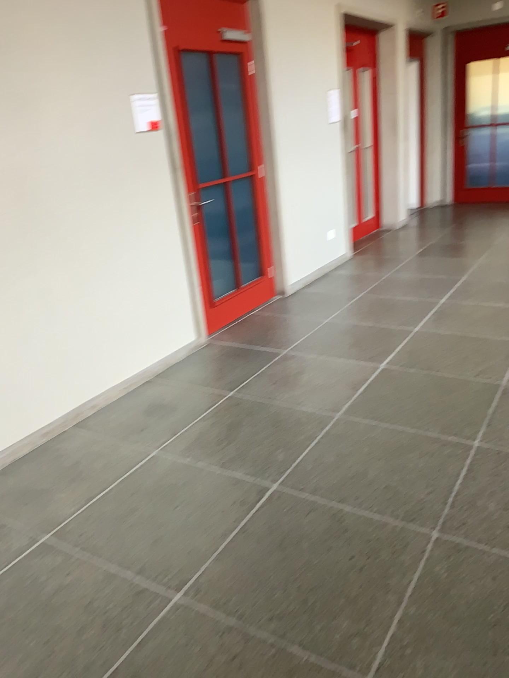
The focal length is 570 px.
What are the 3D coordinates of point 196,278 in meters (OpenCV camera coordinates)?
(-0.43, -0.42, 4.08)

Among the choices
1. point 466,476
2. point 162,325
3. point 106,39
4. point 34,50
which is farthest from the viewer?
point 162,325

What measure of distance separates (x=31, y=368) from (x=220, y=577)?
1584 mm

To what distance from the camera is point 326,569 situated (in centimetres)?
200

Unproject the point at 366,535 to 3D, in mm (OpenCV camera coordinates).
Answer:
(417, 748, 2141)

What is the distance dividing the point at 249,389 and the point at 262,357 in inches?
18.5

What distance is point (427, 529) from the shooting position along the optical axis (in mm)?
2139

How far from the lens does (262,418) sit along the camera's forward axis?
10.1 ft

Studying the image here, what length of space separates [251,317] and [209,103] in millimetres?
1647

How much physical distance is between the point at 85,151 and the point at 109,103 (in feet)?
1.12

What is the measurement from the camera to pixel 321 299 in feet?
16.0

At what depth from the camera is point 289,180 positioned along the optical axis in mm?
4953

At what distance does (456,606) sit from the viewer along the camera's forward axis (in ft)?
5.92

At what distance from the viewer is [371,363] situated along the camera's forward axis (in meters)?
3.61

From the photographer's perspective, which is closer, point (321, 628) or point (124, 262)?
point (321, 628)

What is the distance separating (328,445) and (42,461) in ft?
4.70

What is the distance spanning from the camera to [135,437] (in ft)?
9.85

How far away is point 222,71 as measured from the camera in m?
4.25

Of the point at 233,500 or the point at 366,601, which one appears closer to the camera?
the point at 366,601

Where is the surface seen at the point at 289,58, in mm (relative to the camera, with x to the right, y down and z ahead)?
(284, -2366, 4809)

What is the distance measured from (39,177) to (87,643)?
2164 mm

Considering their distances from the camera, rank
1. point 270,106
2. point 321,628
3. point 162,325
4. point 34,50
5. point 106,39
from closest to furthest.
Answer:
point 321,628, point 34,50, point 106,39, point 162,325, point 270,106

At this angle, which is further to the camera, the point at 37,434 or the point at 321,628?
the point at 37,434
